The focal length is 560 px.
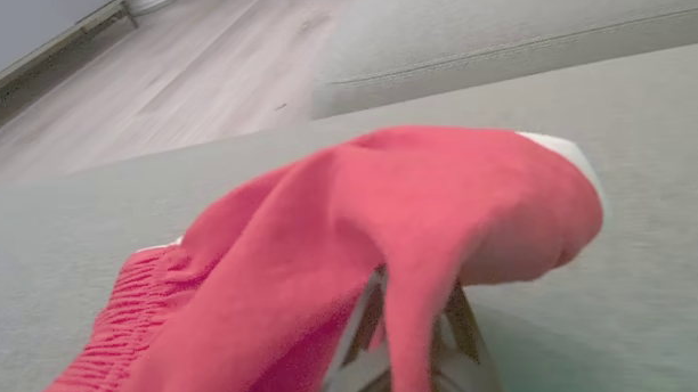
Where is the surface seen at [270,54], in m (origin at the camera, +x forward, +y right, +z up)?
(1.887, -0.248, 0.456)

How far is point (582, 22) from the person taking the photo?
0.467m

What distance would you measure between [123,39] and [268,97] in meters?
1.648

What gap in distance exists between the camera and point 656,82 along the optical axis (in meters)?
0.273

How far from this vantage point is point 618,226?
0.191m

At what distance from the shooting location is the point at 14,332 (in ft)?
0.898

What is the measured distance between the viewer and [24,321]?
0.917 ft

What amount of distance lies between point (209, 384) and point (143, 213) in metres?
0.241

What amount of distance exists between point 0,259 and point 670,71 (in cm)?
39.6

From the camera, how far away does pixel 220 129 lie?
1.501m

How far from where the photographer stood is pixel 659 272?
168 millimetres

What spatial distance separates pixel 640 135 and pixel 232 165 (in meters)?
0.230

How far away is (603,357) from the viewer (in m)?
0.152

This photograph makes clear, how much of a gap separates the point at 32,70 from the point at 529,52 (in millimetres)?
2896

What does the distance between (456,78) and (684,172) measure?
0.316 m

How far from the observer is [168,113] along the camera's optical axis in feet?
5.691

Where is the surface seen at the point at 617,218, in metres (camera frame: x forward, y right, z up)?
(0.194, 0.097, -0.008)

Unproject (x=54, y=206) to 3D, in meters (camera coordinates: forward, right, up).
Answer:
(0.402, -0.199, -0.008)
